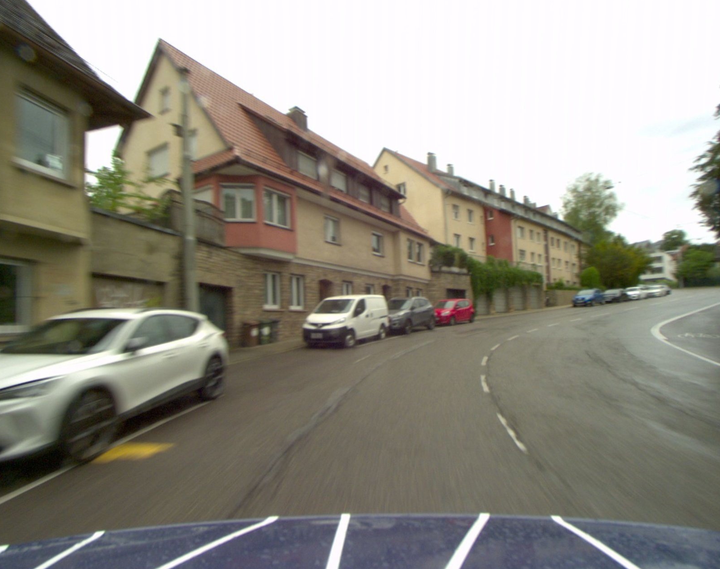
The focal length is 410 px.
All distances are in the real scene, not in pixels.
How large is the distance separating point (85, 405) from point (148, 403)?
101 centimetres

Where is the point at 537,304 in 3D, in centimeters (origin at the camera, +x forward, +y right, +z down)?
(3796, 1606, 192)

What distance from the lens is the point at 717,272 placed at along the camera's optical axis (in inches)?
2952

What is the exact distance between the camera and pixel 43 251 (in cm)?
752

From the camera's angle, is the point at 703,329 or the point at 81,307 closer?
the point at 81,307

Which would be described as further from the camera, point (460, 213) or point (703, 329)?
point (460, 213)

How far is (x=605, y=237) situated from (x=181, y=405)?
3157 inches

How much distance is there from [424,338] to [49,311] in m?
13.3

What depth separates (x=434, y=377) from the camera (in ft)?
30.0

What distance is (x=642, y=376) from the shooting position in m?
8.83

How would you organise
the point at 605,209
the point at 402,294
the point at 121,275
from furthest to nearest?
the point at 605,209 > the point at 402,294 > the point at 121,275

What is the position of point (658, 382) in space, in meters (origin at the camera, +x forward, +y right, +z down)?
(8.19, 5.87, 1.94)

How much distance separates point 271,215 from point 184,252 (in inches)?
195

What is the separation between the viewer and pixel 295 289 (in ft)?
57.8

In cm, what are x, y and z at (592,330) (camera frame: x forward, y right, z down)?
(1792, 993, 200)

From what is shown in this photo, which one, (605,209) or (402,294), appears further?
(605,209)

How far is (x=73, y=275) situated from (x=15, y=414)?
218 inches

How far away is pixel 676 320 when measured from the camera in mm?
19351

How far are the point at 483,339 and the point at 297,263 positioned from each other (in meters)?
8.24

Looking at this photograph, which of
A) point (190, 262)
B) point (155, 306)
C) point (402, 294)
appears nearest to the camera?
point (155, 306)

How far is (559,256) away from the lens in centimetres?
5684

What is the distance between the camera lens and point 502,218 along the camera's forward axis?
139ft

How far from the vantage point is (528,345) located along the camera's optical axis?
550 inches
